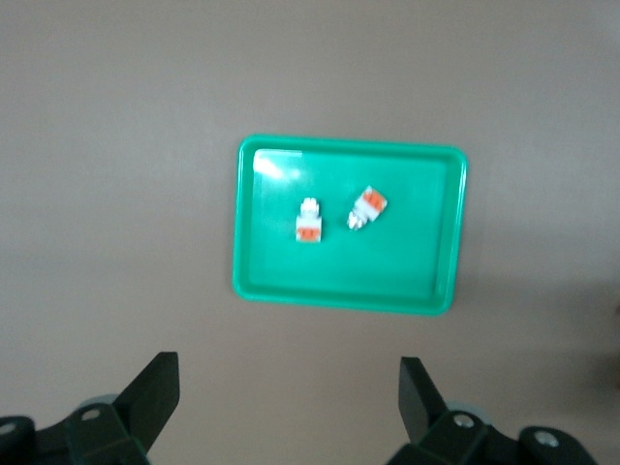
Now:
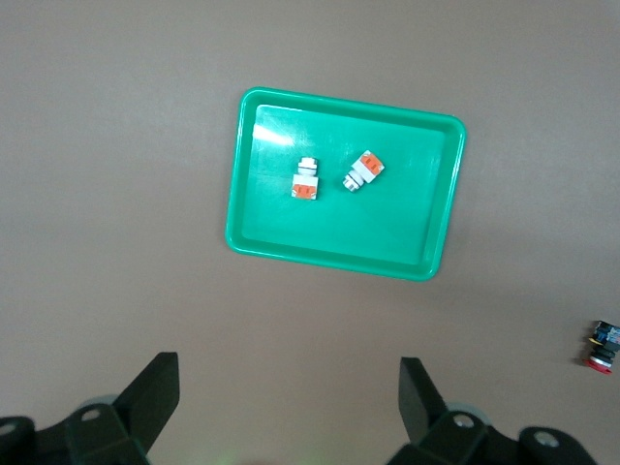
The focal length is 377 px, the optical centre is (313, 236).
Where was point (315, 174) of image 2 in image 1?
[318, 216]
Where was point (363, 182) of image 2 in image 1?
[367, 220]
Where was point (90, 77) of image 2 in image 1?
[91, 138]
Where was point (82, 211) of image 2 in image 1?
[89, 269]
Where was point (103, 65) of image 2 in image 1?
[103, 125]
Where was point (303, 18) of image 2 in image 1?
[295, 64]
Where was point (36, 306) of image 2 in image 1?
[47, 367]
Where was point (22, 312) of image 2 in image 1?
[34, 374]
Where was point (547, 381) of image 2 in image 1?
[581, 410]
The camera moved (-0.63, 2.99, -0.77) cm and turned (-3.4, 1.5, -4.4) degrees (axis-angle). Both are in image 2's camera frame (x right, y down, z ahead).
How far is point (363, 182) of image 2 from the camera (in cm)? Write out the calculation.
In image 1: (367, 220)
Lens distortion: small
Without the rotation = (367, 220) rotated by (3.4, -1.5, 4.4) degrees = (359, 201)
Disparity in y = 201 - 182 = 19 px
Pixels from centre = 201 - 236 = -35 px
Depth = (focal length * move down - pixels from centre * move ahead) / disparity = (377 * 2.99 - (-35) * (-0.77)) / 19 = (1127.23 - 26.95) / 19 = 1100.28 / 19 = 57.9 cm
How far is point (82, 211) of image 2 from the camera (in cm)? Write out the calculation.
In image 1: (89, 269)
Lens distortion: small
Without the rotation = (89, 269) rotated by (3.4, -1.5, 4.4) degrees = (75, 229)
Disparity in y = 229 - 211 = 18 px
Pixels from centre = 229 - 236 = -7 px
Depth = (focal length * move down - pixels from centre * move ahead) / disparity = (377 * 2.99 - (-7) * (-0.77)) / 18 = (1127.23 - 5.39) / 18 = 1121.84 / 18 = 62.3 cm
